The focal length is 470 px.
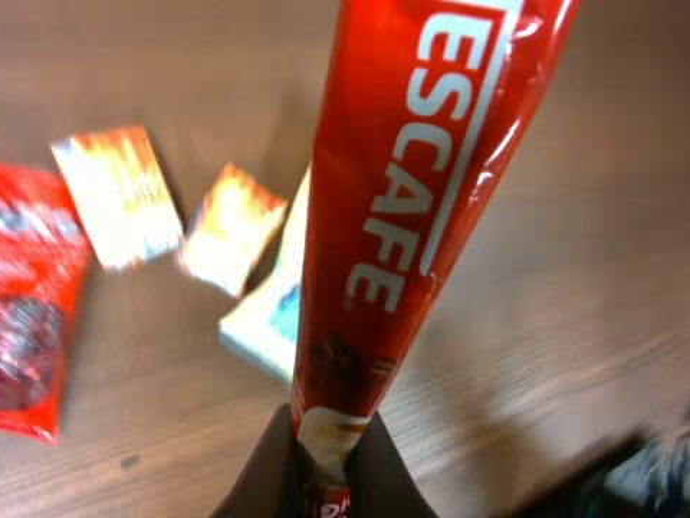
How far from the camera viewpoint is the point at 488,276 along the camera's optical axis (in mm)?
481

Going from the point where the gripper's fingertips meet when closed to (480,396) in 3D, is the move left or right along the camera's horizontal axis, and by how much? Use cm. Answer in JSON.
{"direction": "right", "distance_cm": 14.4}

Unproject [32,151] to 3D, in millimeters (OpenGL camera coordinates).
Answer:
(-199, 68, -288)

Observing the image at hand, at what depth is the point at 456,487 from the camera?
18.73 inches

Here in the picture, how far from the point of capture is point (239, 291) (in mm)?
329

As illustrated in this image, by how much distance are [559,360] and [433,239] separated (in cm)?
55.0

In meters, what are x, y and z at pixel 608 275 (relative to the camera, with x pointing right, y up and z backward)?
(0.322, -0.020, -0.578)

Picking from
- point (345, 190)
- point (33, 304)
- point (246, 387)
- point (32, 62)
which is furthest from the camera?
point (246, 387)

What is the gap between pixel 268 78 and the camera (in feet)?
1.182

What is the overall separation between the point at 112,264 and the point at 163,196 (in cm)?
5.4

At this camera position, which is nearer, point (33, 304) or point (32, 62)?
point (33, 304)

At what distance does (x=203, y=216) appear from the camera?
0.311 meters

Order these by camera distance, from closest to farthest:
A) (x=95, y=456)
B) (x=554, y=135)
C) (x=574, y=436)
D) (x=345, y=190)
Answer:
(x=345, y=190) < (x=95, y=456) < (x=554, y=135) < (x=574, y=436)

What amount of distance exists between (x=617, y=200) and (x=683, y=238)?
6.36 inches

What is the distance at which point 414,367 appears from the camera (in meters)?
0.442

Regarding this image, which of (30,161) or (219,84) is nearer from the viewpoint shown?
(30,161)

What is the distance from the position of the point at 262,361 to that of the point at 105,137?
0.593 feet

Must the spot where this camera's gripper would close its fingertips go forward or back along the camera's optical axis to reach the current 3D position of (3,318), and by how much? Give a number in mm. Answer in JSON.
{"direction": "forward", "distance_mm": 153}

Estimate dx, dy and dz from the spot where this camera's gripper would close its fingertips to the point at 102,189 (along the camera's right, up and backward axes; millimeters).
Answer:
(-144, 77, -185)

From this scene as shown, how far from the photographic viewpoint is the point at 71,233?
0.910ft

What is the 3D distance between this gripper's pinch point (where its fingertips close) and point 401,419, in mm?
366

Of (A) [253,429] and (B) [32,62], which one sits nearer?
(B) [32,62]

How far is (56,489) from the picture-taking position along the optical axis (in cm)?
30.3

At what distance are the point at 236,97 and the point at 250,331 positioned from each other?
176mm

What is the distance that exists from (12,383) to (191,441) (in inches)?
5.25

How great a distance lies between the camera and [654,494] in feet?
1.805

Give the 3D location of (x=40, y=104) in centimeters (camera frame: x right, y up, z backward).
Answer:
(-19.5, 9.9, -28.9)
